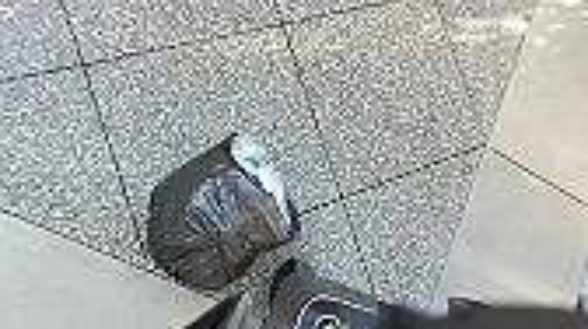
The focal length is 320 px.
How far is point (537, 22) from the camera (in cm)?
131.4
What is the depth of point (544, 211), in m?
1.149
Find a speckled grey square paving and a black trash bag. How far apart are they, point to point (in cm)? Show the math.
Speckled grey square paving: pixel (61, 190), depth ≈ 76.4 cm
Black trash bag: pixel (222, 218), depth ≈ 70.1 cm
Difference across the image ≈ 40.6 cm
Depth difference = 76.4 - 70.1 = 6.3 cm
Straight-line distance = sqrt(difference across the image^2 + depth difference^2) = sqrt(40.6^2 + 6.3^2) = 41.1 cm
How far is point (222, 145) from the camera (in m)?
0.790
